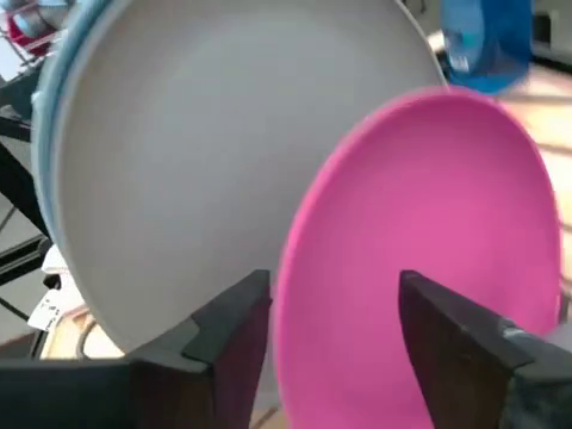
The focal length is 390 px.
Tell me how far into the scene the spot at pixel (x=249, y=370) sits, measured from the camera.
~7.8cm
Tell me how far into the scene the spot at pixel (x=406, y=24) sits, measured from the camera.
~23.3cm
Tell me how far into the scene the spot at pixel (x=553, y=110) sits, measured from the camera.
~42.6cm
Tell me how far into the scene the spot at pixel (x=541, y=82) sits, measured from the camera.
~47.4cm
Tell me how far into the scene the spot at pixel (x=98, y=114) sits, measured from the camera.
~15.5cm
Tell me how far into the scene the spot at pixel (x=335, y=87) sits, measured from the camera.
~21.6cm
